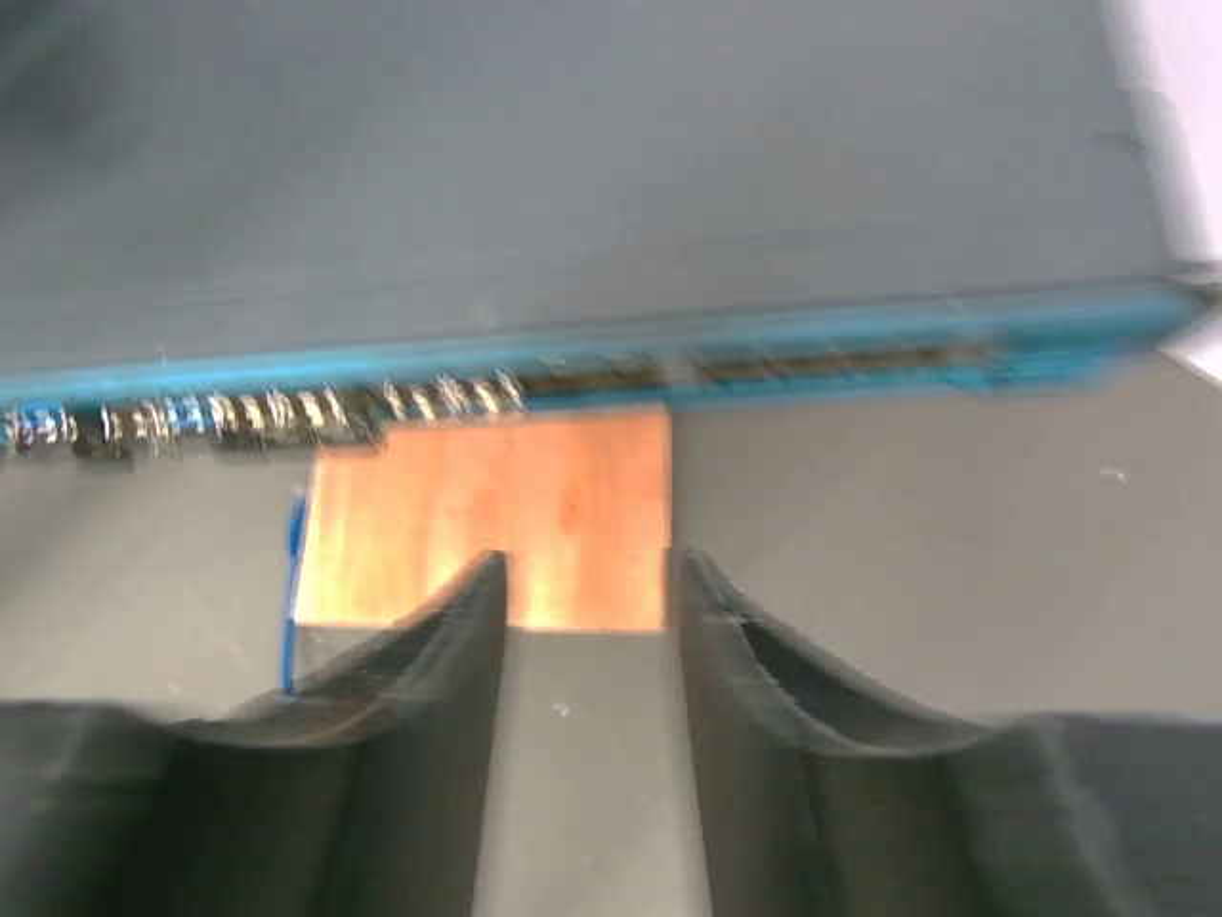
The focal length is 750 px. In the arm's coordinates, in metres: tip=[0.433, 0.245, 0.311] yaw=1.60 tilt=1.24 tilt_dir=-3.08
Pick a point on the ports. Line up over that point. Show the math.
Ports: pixel (289, 409)
Going straight down, the gripper lands at: (643, 686)
Error right in the picture ≈ -0.068 m
Error up in the picture ≈ 0.036 m
Picture right, in the arm's axes = (cos(yaw), sin(yaw)) = (cos(1.60), sin(1.60)) = (-0.029, 1.000)
Picture up, in the arm's axes = (-sin(yaw), cos(yaw)) = (-1.000, -0.029)
Move = error right × picture right + error up × picture up = -0.068 × (-0.029, 1.000) + 0.036 × (-1.000, -0.029) = (-0.034, -0.069) m
New position = tip + move = (0.433, 0.245) + (-0.034, -0.069) = (0.399, 0.176) m
Length of the move = √((-0.034)² + (-0.069)²) = 0.077 m
Lined up before the move (within 0.02 m)? 0.077 ≥ 0.02, so no
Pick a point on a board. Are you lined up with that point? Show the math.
Board: pixel (499, 505)
Going straight down, the gripper lands at: (643, 686)
Error right in the picture ≈ -0.085 m
Error up in the picture ≈ 0.105 m
Picture right, in the arm's axes = (cos(yaw), sin(yaw)) = (cos(1.60), sin(1.60)) = (-0.029, 1.000)
Picture up, in the arm's axes = (-sin(yaw), cos(yaw)) = (-1.000, -0.029)
Move = error right × picture right + error up × picture up = -0.085 × (-0.029, 1.000) + 0.105 × (-1.000, -0.029) = (-0.103, -0.088) m
New position = tip + move = (0.433, 0.245) + (-0.103, -0.088) = (0.330, 0.157) m
Length of the move = √((-0.103)² + (-0.088)²) = 0.135 m
Lined up (within 0.02 m)? 0.135 ≥ 0.02, so no
